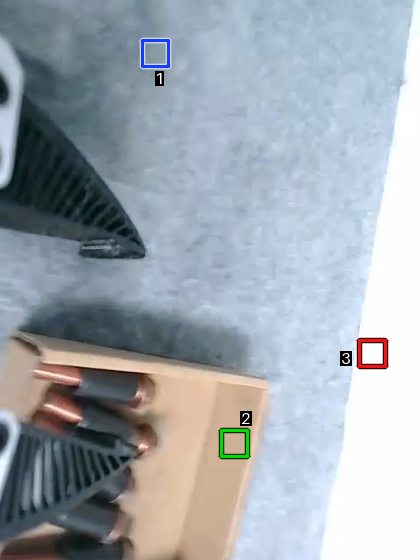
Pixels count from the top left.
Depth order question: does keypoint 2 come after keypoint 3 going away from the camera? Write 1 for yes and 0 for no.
0
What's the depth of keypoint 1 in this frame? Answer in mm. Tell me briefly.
Roughly 220 mm.
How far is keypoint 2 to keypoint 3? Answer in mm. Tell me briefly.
I get 220 mm.
